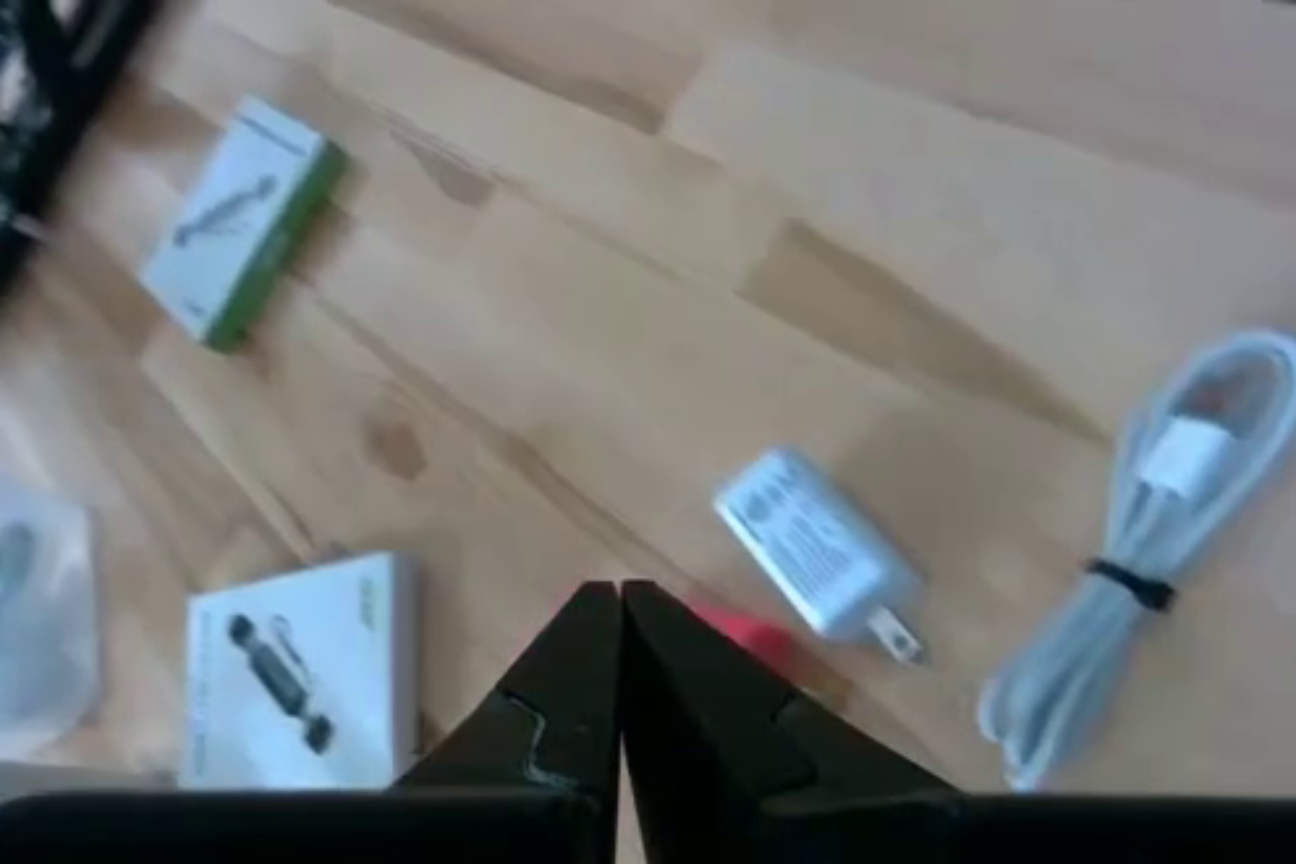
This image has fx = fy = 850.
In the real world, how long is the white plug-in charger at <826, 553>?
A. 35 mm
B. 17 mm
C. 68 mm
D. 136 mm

C.

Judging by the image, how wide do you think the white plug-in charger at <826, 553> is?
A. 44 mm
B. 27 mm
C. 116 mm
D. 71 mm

B.

